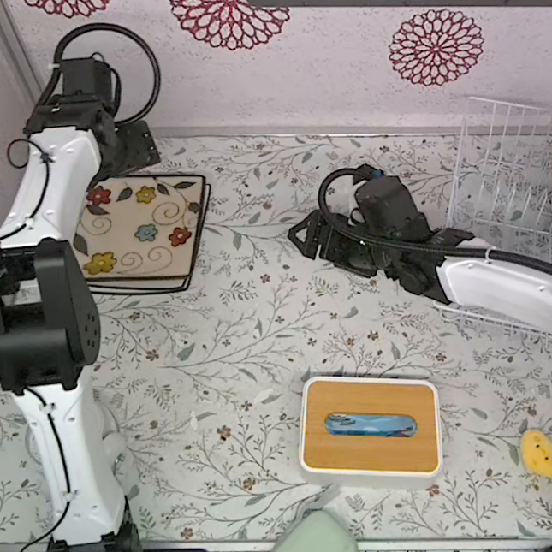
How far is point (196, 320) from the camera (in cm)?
98.5
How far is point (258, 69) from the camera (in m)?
1.171
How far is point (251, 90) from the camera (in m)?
1.204
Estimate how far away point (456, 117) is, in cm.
128.5
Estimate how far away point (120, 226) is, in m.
1.059
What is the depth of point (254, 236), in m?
1.080
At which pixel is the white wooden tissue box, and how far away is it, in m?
(350, 427), 0.858 m
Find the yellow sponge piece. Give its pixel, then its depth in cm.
(539, 454), 83.3 cm
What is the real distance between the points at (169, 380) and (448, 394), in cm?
40.3
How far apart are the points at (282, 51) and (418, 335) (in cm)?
54.6
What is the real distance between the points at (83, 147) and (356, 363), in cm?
50.2
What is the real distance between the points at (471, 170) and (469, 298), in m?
0.536
